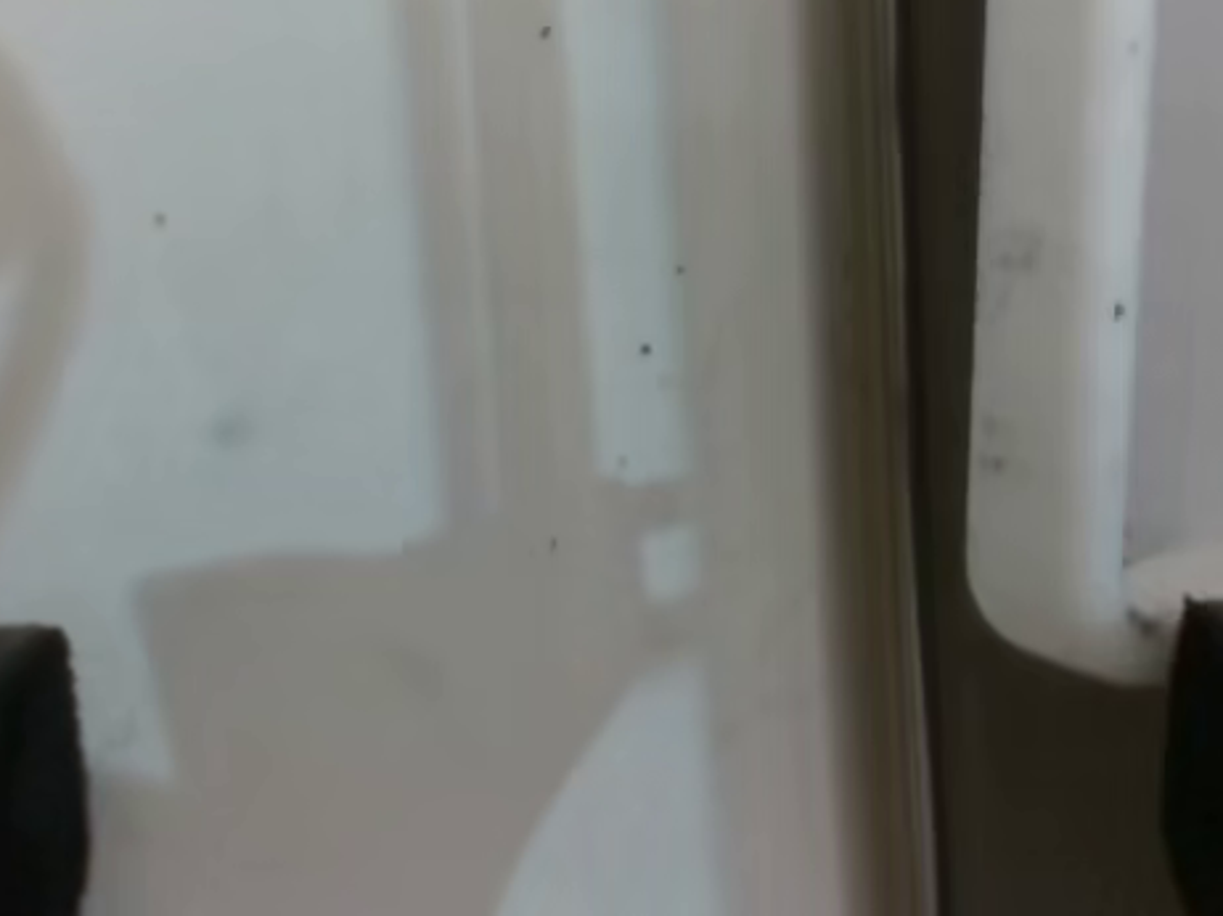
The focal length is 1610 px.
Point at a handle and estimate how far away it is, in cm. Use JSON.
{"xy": [1062, 176], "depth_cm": 11.7}
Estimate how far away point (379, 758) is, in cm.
16.1
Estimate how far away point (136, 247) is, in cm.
14.0
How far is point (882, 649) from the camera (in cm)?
20.3
